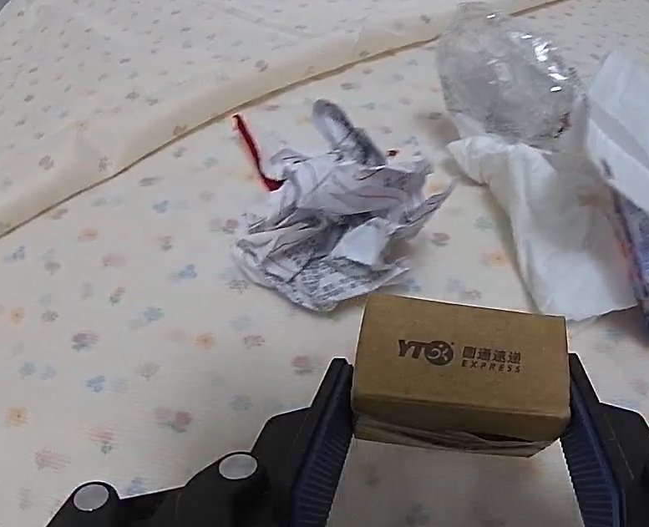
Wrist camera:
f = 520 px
Tell me if the small brown cardboard box near (463, 374) is farther away than the flowered tablecloth near (35, 374). Yes or no? No.
Tell me if the point at (428, 255) is farther away than the point at (308, 212). Yes or no? Yes.
Tell me if the point at (68, 283) is farther away than the point at (560, 412). Yes or no? Yes.
